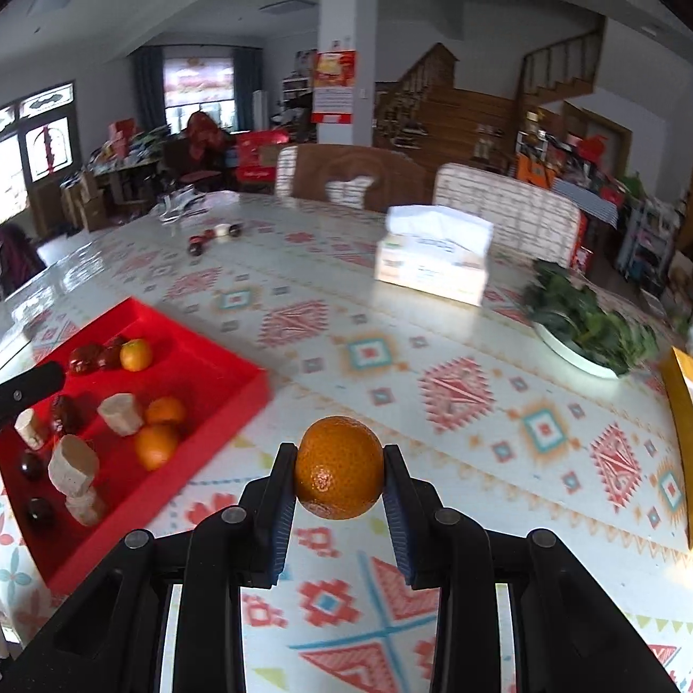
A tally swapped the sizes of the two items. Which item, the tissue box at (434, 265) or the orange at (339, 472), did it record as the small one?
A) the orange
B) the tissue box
B) the tissue box
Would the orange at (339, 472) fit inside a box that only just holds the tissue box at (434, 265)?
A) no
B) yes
B) yes
